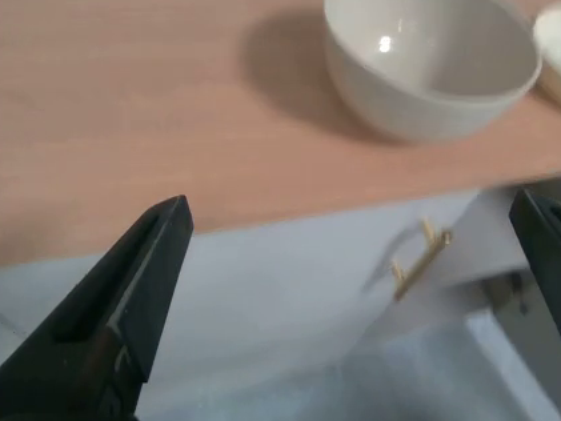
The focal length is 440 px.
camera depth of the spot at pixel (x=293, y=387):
914 mm
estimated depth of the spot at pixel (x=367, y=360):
950 mm
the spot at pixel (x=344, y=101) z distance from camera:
286 mm
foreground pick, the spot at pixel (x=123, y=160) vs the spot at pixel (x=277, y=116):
the spot at pixel (x=123, y=160)
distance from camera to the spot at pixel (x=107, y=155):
235 mm
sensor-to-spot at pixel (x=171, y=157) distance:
240 mm
